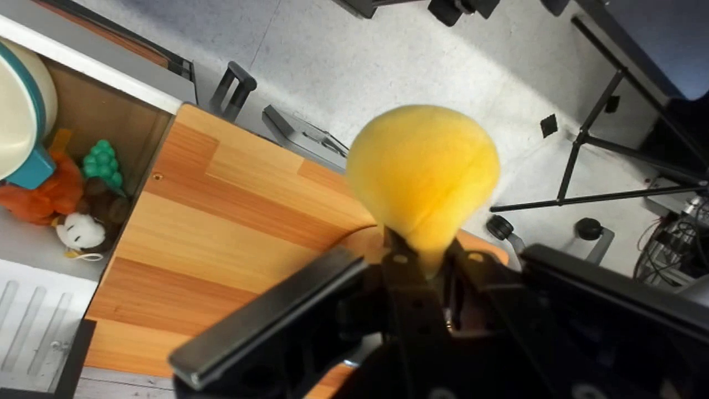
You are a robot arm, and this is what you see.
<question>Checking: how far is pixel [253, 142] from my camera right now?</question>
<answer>33.5 cm.</answer>
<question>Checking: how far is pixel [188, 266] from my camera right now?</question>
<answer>35.8 cm.</answer>
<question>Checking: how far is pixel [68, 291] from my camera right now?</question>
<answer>32.0 cm.</answer>
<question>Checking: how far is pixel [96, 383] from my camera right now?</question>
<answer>35.3 cm.</answer>
